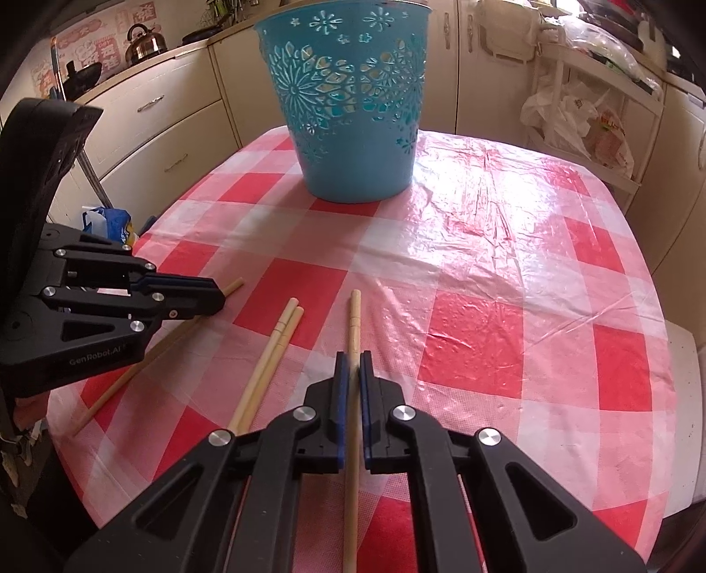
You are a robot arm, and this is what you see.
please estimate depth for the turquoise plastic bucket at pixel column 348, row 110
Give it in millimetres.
147 mm.
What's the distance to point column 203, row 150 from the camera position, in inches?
Somewhere near 41.6 in.
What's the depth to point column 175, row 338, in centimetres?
Around 15.0 cm.
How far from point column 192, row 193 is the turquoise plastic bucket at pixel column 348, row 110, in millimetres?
Close to 222 mm.
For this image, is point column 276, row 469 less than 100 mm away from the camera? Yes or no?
Yes.
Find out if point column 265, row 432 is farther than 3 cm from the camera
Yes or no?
Yes.
